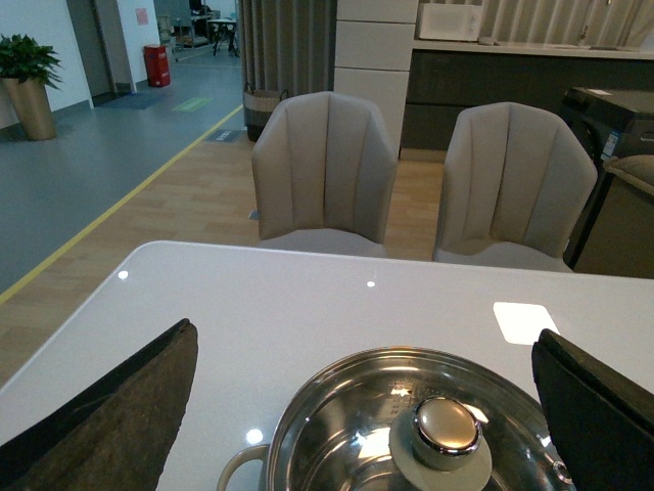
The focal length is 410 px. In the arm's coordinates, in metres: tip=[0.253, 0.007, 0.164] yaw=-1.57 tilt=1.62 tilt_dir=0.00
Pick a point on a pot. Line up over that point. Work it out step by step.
Pot: pixel (308, 419)
Spot straight below the gripper: below the picture
Error right in the picture ≈ -0.016 m
Error up in the picture ≈ 0.156 m
Picture right, in the arm's axes = (cos(yaw), sin(yaw)) = (cos(-1.57), sin(-1.57)) = (0.001, -1.000)
Picture up, in the arm's axes = (-sin(yaw), cos(yaw)) = (1.000, 0.001)
Move = error right * picture right + error up * picture up = -0.016 * (0.001, -1.000) + 0.156 * (1.000, 0.001) = (0.156, 0.016) m
Goal = tip + move = (0.253, 0.007) + (0.156, 0.016) = (0.409, 0.023) m
Length of the move = sqrt(0.156^2 + 0.016^2) = 0.157 m
Lined up before the move (within 0.02 m)? 0.157 >= 0.02, so no
